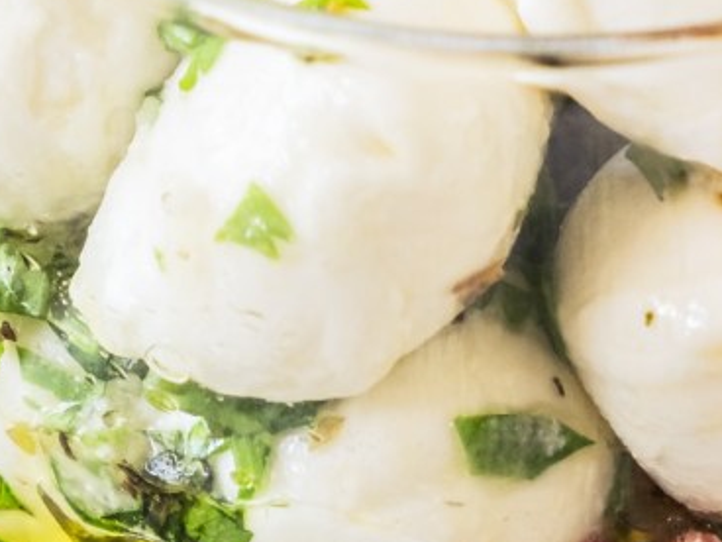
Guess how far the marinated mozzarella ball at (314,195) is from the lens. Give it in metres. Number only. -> 0.256
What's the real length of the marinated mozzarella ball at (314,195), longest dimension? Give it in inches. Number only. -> 1.0
